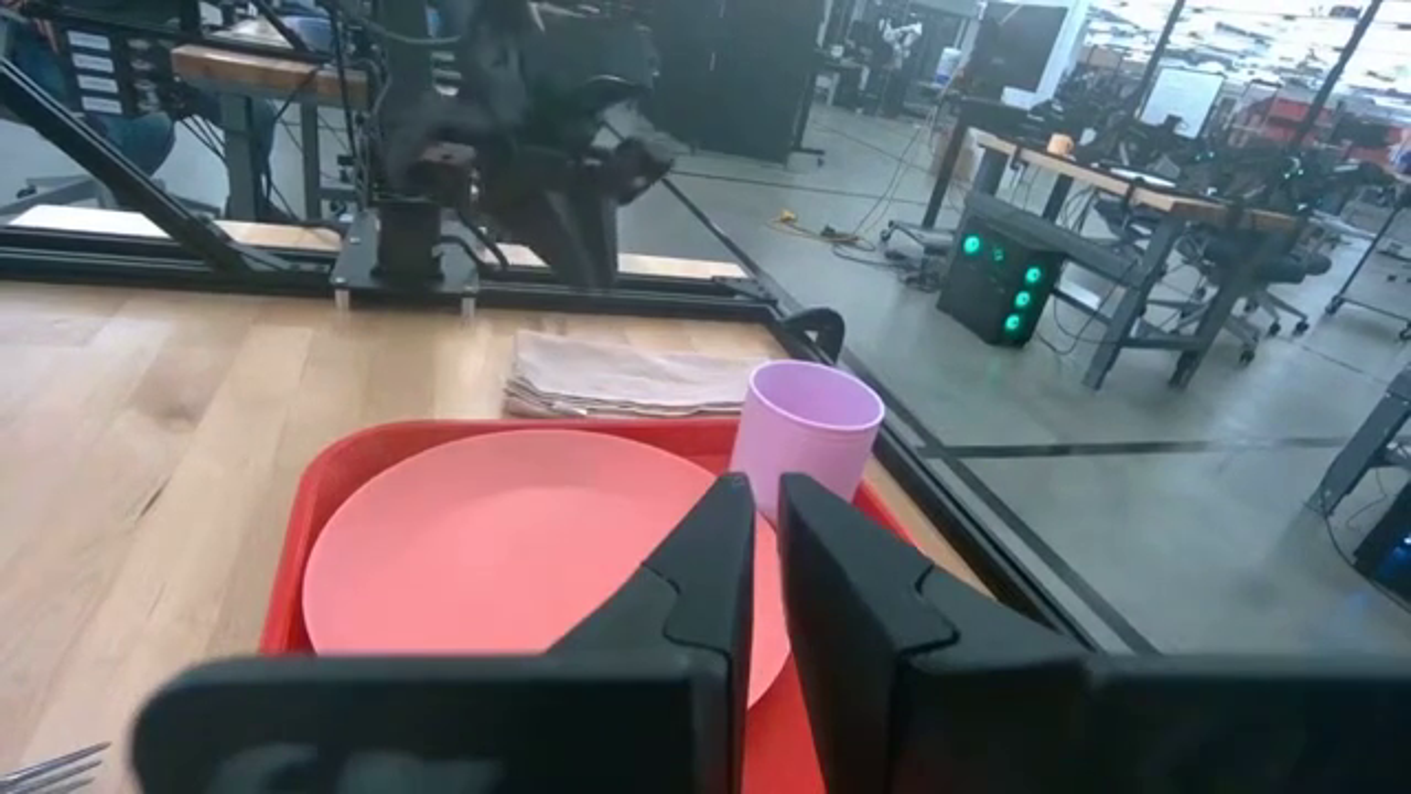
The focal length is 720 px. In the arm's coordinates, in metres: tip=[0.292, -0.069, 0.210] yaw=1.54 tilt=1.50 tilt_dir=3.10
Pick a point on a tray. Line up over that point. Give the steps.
Tray: pixel (702, 440)
Spot straight below the gripper: below the image
Offset right in the image ≈ 0.022 m
Offset up in the image ≈ 0.369 m
Image right, in the arm's axes = (cos(yaw), sin(yaw)) = (cos(1.54), sin(1.54)) = (0.031, 1.000)
Image up, in the arm's axes = (-sin(yaw), cos(yaw)) = (-1.000, 0.031)
Move = offset right × image right + offset up × image up = 0.022 × (0.031, 1.000) + 0.369 × (-1.000, 0.031) = (-0.368, 0.033) m
Target = tip + move = (0.292, -0.069) + (-0.368, 0.033) = (-0.076, -0.036) m
Distance to move = √((-0.368)² + 0.033²) = 0.369 m
Lined up already (within 0.02 m)? 0.369 ≥ 0.02, so no
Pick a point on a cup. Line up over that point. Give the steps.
Cup: pixel (821, 433)
Spot straight below the gripper: below the image
Offset right in the image ≈ 0.079 m
Offset up in the image ≈ 0.271 m
Image right, in the arm's axes = (cos(yaw), sin(yaw)) = (cos(1.54), sin(1.54)) = (0.031, 1.000)
Image up, in the arm's axes = (-sin(yaw), cos(yaw)) = (-1.000, 0.031)
Move = offset right × image right + offset up × image up = 0.079 × (0.031, 1.000) + 0.271 × (-1.000, 0.031) = (-0.269, 0.087) m
Target = tip + move = (0.292, -0.069) + (-0.269, 0.087) = (0.023, 0.018) m
Distance to move = √((-0.269)² + 0.087²) = 0.283 m
Lined up already (within 0.02 m)? 0.283 ≥ 0.02, so no
